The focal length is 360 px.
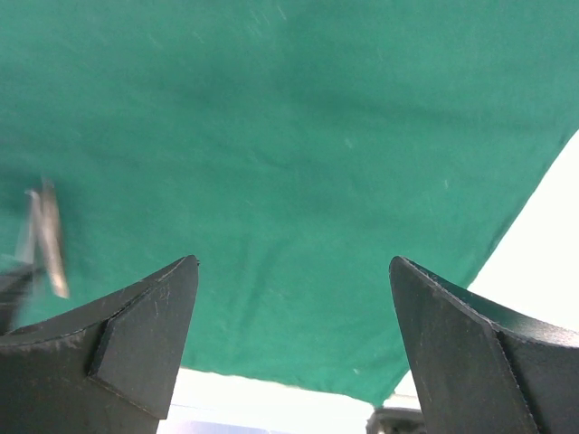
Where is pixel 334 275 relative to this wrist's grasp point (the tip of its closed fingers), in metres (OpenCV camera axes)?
(0.032, 0.025, 0.138)

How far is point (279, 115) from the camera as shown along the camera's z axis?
213 millimetres

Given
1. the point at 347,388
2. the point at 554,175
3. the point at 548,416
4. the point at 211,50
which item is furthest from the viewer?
the point at 347,388

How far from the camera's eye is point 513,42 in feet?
0.603

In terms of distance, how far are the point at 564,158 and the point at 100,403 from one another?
0.269 metres

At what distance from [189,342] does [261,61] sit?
27.2 centimetres

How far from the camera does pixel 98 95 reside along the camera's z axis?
211 millimetres

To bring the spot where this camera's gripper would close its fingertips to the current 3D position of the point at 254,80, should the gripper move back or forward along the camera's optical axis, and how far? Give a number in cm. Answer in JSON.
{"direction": "forward", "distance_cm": 5.2}

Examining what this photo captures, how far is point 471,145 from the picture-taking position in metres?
0.218

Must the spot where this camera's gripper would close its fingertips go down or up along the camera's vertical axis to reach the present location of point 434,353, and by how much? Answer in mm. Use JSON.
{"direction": "down", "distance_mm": 20}

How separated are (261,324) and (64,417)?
10.53 inches

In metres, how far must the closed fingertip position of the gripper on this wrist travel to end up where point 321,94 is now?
0.108

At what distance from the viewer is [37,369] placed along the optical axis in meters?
0.058

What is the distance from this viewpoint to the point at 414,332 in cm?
11.8

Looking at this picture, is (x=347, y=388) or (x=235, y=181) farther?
(x=347, y=388)

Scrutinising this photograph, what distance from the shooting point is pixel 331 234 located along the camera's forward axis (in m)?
0.264

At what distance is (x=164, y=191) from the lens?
249 millimetres

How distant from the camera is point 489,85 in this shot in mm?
197

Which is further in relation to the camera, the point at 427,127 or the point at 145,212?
the point at 145,212

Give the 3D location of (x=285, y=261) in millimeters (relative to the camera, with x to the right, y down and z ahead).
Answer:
(-9, 31, 282)

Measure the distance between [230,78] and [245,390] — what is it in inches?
13.30

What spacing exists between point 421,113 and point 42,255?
1.017ft

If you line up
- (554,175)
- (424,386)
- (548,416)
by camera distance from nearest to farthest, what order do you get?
1. (548,416)
2. (424,386)
3. (554,175)

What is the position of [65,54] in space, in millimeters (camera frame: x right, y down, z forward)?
(-130, -95, 198)

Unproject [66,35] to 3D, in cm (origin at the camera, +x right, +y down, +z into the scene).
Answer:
(-12.6, -10.2, 19.2)

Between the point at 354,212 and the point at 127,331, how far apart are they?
0.186m

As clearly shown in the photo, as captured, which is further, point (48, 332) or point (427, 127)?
point (427, 127)
